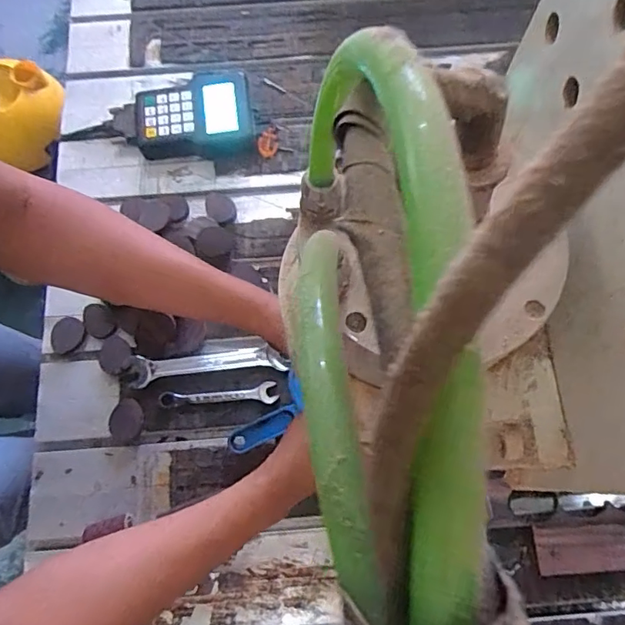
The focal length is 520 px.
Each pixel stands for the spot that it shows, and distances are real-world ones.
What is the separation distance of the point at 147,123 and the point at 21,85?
72.7 cm

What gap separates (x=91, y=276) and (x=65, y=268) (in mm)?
21

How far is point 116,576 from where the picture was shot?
0.392 meters

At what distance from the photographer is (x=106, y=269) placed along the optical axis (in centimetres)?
43.9

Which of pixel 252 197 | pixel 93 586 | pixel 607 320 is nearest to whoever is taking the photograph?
pixel 607 320

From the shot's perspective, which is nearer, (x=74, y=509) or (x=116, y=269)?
(x=116, y=269)

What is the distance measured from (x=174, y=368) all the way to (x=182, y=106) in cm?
33.9

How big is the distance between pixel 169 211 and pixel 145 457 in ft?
0.993

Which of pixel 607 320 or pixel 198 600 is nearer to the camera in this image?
pixel 607 320

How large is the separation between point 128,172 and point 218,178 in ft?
0.391

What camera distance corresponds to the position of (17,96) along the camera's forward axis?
116.7 centimetres

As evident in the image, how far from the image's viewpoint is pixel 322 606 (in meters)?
0.523

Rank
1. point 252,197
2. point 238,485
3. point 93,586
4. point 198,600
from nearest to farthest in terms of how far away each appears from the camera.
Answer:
1. point 93,586
2. point 238,485
3. point 198,600
4. point 252,197

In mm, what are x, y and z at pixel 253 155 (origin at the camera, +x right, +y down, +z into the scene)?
(-77, -205, 676)

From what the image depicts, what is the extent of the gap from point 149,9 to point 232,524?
0.725 m

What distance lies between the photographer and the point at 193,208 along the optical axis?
661mm

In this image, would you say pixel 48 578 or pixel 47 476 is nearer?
pixel 48 578

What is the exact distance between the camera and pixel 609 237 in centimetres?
17.8

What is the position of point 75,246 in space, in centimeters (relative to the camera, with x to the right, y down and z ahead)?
(-19.6, -5.4, 42.9)

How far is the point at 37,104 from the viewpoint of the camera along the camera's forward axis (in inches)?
46.65

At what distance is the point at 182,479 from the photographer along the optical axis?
560 mm

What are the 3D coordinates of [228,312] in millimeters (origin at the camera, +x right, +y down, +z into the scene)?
(-73, 0, 451)

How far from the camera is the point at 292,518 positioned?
21.68 inches
